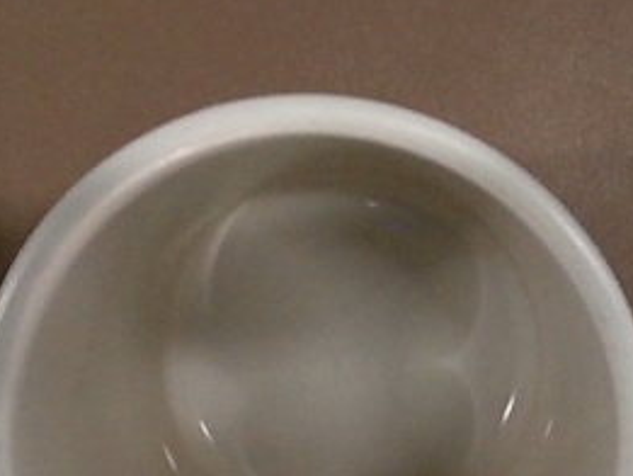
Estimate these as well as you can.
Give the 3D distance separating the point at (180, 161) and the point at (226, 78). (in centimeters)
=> That's roughly 7.4 cm.
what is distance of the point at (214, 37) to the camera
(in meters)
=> About 0.210 m.
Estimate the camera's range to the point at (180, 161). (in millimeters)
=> About 140 mm from the camera.
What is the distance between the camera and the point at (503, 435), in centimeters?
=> 20.3 cm, roughly.
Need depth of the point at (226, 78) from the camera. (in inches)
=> Its depth is about 8.3 in.
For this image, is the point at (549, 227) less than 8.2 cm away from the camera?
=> No.
